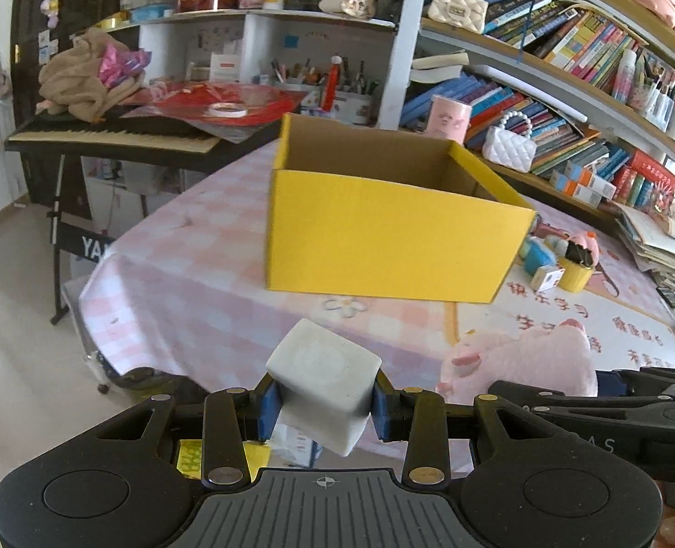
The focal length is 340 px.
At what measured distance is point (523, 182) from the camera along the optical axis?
0.731 m

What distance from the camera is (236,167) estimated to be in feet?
1.772

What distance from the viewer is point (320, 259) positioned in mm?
298

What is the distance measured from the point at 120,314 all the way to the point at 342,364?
0.374 metres

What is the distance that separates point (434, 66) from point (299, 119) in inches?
18.81

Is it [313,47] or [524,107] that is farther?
[313,47]

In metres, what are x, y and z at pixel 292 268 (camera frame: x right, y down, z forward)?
(-0.040, -0.005, 0.301)

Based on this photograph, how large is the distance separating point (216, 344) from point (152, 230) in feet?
0.519

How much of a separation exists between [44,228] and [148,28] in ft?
4.711

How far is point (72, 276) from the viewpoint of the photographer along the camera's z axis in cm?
110.1

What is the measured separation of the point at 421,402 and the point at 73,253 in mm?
1335

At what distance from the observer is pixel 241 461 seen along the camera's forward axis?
0.063 metres

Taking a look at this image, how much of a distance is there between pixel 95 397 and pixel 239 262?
0.957 m

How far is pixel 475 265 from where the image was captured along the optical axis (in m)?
0.319

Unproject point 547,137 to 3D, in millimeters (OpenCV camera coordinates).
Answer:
(535, -356, 709)

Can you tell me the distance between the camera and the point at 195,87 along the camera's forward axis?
2.445 feet

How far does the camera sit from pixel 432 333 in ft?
1.012

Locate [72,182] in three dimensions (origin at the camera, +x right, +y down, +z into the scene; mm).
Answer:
(-1383, -508, 1365)

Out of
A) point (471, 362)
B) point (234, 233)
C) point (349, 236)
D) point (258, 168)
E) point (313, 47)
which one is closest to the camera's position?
point (471, 362)

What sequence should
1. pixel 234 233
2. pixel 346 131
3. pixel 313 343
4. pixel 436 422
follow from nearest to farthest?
pixel 436 422, pixel 313 343, pixel 234 233, pixel 346 131

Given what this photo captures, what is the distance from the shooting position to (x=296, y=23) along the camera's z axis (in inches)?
34.93

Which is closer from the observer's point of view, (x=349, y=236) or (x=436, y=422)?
(x=436, y=422)

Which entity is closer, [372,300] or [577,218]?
[372,300]
